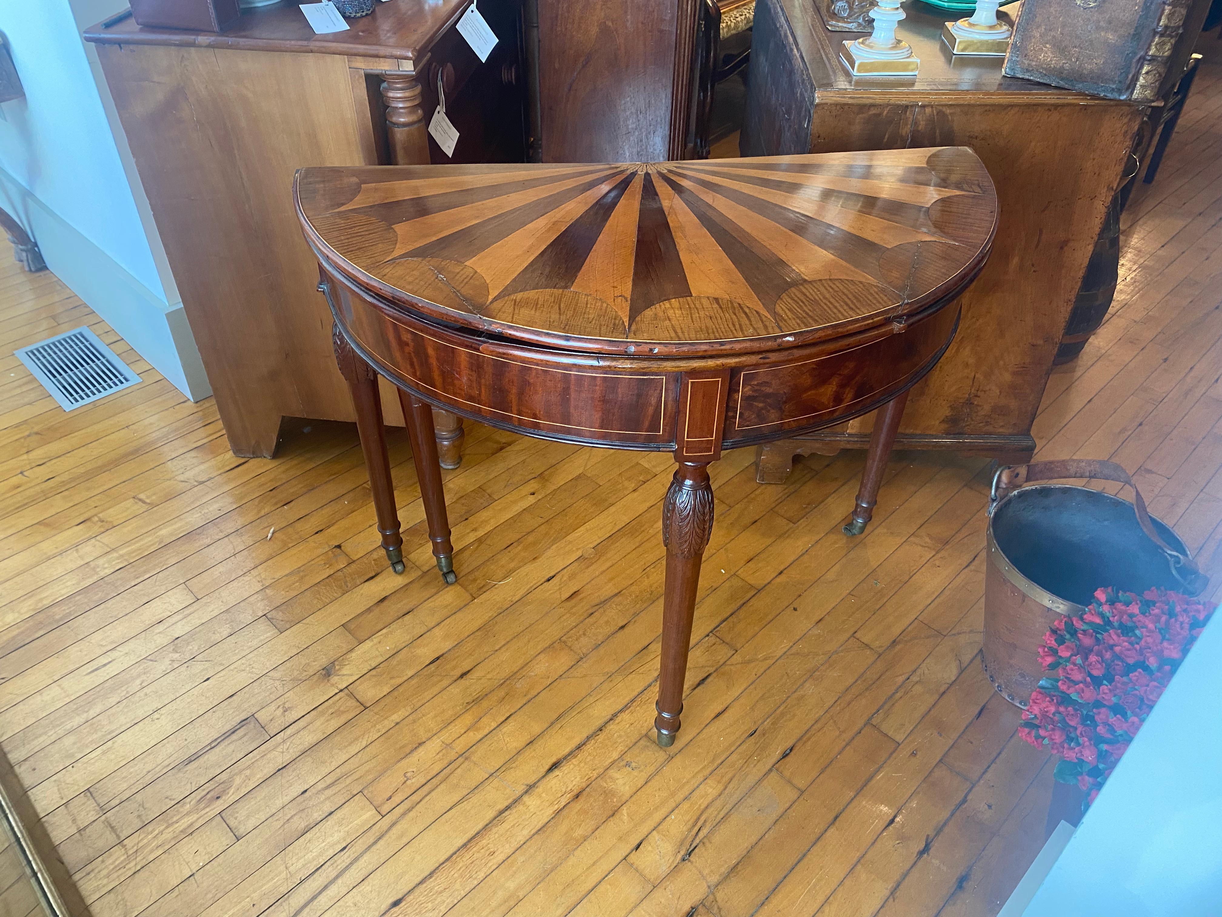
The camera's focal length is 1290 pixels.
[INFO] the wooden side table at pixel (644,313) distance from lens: 1.53 m.
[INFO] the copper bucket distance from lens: 2.10 m.
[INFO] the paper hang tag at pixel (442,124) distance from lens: 2.23 m.
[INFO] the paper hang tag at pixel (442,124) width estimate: 0.04 m.
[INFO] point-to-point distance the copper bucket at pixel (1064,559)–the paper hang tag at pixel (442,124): 1.28 m.
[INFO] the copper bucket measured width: 0.36 m.
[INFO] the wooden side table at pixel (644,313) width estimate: 0.81 m.
